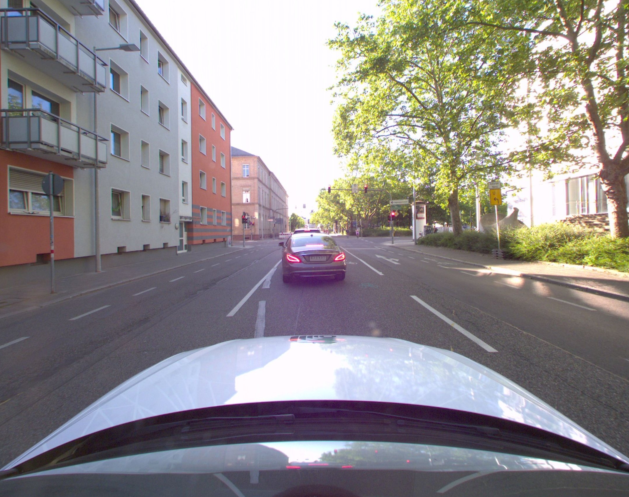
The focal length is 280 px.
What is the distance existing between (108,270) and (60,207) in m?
2.85

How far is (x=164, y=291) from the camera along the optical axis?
7.78 m

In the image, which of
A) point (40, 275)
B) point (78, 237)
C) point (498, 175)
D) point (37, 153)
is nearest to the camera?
point (37, 153)

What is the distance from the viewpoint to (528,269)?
992 cm

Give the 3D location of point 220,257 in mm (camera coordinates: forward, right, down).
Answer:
(18356, -6091, 506)

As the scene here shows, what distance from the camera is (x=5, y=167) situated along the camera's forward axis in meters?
7.58

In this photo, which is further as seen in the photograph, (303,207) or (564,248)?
(303,207)

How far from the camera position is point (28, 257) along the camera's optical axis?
8.35m

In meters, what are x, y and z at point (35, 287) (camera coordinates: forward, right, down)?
(8.08, -7.96, 1.09)

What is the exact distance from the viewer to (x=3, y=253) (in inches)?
303

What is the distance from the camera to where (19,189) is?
8321 millimetres

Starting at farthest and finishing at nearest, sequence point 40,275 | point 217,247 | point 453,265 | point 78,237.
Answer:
point 217,247 → point 453,265 → point 78,237 → point 40,275

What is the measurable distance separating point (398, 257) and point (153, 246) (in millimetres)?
13147

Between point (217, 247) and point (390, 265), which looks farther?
point (217, 247)

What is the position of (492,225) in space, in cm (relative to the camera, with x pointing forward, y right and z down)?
(1561, 965, -126)

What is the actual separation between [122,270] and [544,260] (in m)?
16.6

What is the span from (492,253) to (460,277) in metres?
7.07

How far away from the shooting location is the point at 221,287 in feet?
26.1

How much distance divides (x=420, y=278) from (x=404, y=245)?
1688 centimetres

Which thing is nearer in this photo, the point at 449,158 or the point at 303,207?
the point at 449,158

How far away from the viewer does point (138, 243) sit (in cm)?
1369

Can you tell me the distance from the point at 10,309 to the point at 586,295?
1290cm

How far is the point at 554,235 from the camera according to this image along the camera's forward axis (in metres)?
11.2
